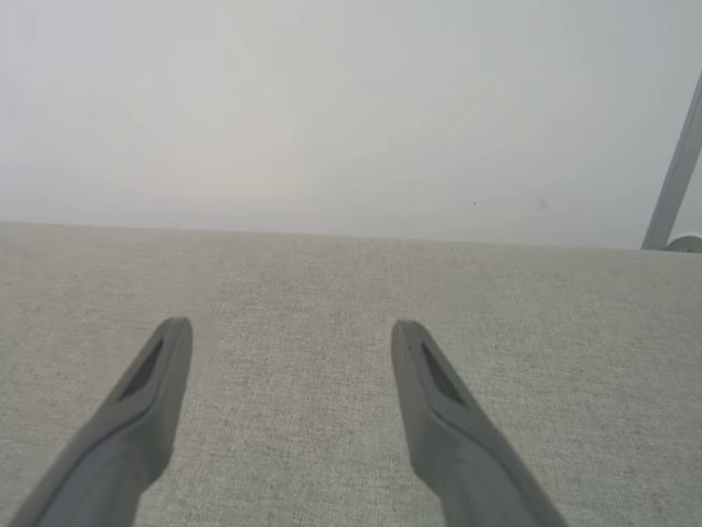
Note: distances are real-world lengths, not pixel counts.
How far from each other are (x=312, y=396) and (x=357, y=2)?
337 millimetres

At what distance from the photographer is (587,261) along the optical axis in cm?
33.2

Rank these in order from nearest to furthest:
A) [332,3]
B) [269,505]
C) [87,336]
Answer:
[269,505] < [87,336] < [332,3]

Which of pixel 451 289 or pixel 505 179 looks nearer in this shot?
pixel 451 289

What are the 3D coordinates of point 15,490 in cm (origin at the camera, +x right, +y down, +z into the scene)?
(-12.9, 8.9, 18.1)

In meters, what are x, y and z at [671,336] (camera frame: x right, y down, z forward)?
(0.157, 0.036, 0.270)

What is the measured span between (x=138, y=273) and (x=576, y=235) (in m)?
0.418

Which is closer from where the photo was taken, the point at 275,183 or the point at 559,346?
the point at 559,346

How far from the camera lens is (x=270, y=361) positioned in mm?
245

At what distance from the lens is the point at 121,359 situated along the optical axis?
24.2cm

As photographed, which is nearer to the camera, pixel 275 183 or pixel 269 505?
pixel 269 505

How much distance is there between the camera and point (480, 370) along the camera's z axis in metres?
0.244

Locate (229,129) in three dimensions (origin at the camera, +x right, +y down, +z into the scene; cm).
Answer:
(-12.0, -13.1, 48.4)

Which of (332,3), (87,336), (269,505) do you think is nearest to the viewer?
(269,505)

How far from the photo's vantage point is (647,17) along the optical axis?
422 mm

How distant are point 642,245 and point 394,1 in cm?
33.6

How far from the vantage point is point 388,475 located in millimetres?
195

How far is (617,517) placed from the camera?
0.610 feet

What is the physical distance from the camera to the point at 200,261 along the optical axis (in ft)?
1.070

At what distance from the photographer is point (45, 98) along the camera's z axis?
0.474 m

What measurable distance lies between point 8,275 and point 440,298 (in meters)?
0.277

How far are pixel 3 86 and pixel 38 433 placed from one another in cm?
43.0

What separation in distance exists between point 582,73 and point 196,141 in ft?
1.162
